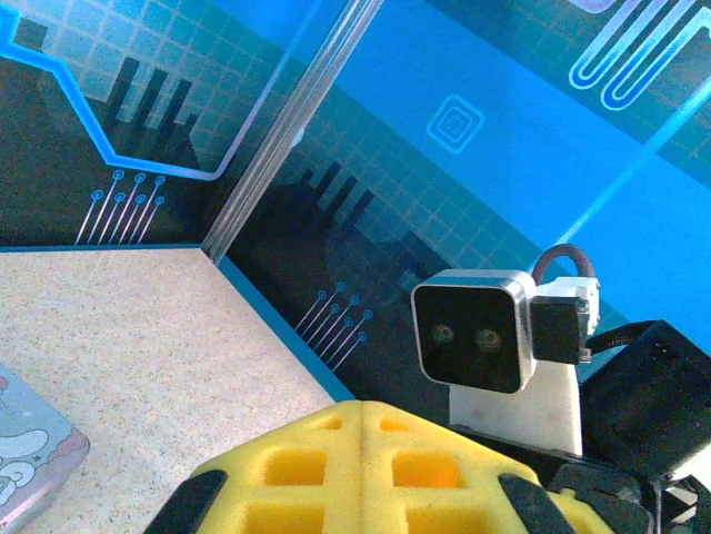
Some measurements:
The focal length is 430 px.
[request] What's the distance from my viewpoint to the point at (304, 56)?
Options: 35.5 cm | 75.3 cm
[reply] 75.3 cm
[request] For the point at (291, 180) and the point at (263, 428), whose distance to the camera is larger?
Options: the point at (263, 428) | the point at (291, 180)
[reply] the point at (291, 180)
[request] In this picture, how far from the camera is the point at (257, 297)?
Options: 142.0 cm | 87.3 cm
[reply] 87.3 cm
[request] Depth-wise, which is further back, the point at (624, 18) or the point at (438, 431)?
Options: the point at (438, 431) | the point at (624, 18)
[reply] the point at (624, 18)
